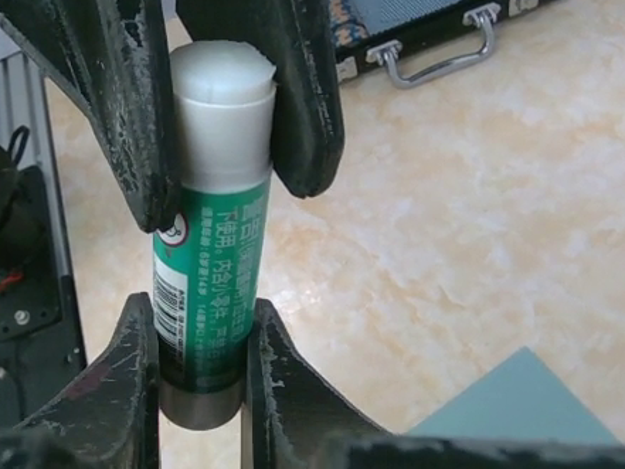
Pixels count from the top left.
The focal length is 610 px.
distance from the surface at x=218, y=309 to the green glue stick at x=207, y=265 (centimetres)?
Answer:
My estimate is 1.1 cm.
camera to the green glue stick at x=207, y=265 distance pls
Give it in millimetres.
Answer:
Close to 100 mm.
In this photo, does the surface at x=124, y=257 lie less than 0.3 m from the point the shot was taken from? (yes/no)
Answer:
no
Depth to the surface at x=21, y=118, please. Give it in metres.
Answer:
Estimated at 0.690 m.
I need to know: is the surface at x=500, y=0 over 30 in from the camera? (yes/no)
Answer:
no
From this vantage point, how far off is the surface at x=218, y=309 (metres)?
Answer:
That's 0.108 m.
